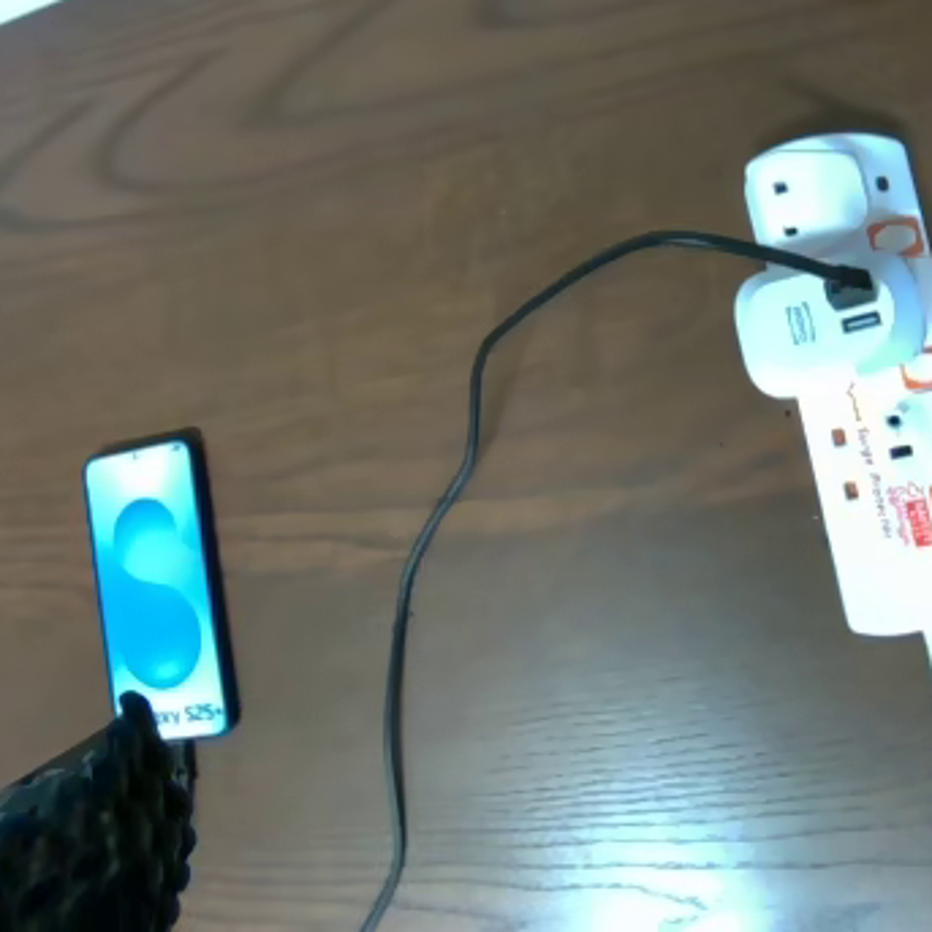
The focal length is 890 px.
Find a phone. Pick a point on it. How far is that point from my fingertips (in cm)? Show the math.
Where the fingertips would meet: pixel (582, 763), depth ≈ 9.5 cm
Phone: pixel (148, 495), depth ≈ 47.4 cm
Ahead = object depth - fingertip depth = 47.4 - 9.5 = 37.9 cm
Right of the fingertips ≈ -23.5 cm
Down from the fingertips ≈ -0.4 cm
Total distance = sqrt(ahead^2 + right^2 + down^2) = sqrt(37.9^2 + (-23.5)^2 + (-0.4)^2) = 44.6 cm
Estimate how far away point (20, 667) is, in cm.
50.5
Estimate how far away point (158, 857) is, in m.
0.093
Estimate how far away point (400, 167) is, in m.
0.448
